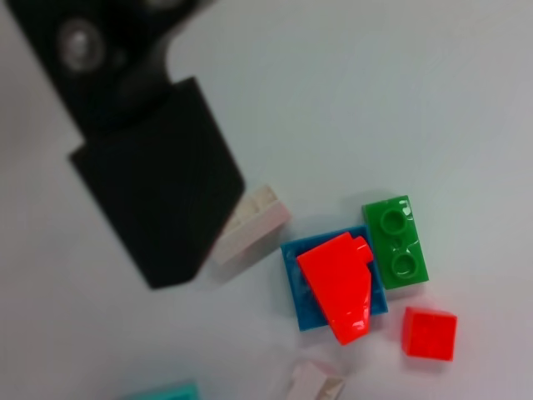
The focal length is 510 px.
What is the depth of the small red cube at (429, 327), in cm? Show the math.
Actual size ≈ 1.7 cm
Edges: (426, 358), (431, 310)
Size in pixels = √((431 − 426)² + (358 − 310)²) = 48 px
Depth = focal length × actual size ÷ size in pixels = 510 × 1.7 ÷ 48 = 18.1 cm
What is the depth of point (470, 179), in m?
0.188
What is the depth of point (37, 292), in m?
0.196
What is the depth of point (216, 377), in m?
0.192
